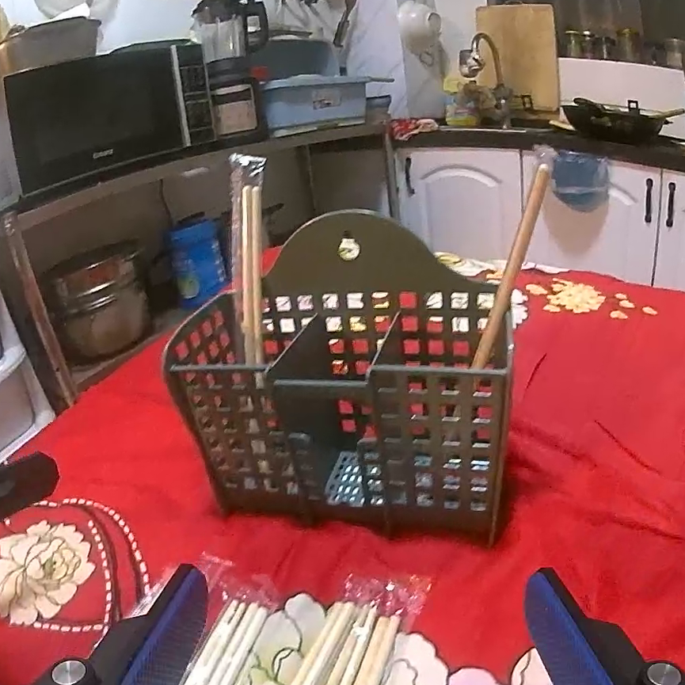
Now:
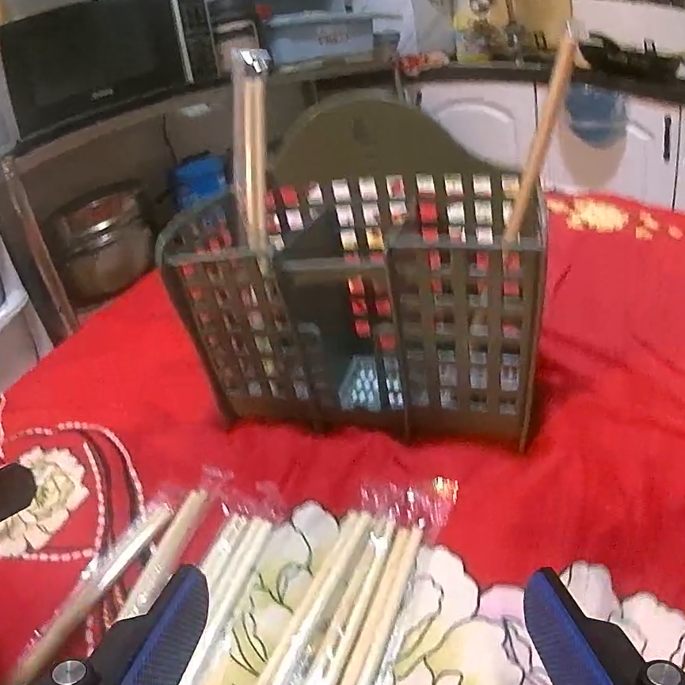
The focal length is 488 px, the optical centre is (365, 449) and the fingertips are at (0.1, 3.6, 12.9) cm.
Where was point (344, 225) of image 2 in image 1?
[333, 331]
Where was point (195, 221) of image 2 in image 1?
[196, 326]
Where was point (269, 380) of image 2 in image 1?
[263, 477]
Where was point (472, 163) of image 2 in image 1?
[451, 280]
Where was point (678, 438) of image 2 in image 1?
[634, 529]
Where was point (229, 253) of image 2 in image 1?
[228, 364]
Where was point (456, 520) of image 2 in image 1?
[429, 611]
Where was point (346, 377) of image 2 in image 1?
[332, 471]
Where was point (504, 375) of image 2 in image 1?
[474, 479]
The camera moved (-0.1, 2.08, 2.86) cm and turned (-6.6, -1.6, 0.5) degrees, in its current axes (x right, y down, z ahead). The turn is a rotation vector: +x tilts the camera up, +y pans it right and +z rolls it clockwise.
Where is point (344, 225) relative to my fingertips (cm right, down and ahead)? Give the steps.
Match in image 1: (333, 331)
Lens distortion: too large to triangulate
Depth by eye ≈ 24.9 cm
Right of the camera ≈ -1.1 cm
Down from the camera ≈ -12.3 cm
Offset = (right, down, depth) - fingertips = (-1.1, -12.3, 24.9) - (0.1, 3.6, 12.9) = (-1.2, -15.9, 12.0) cm
Would the fingertips close on that exact spot? no
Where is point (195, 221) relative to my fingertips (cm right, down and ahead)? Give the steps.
Match in image 1: (196, 326)
Lens distortion: too large to triangulate
Depth by eye ≈ 22.8 cm
Right of the camera ≈ -9.1 cm
Down from the camera ≈ -12.1 cm
Offset = (right, down, depth) - fingertips = (-9.1, -12.1, 22.8) - (0.1, 3.6, 12.9) = (-9.2, -15.7, 9.9) cm
Would the fingertips close on that exact spot? no
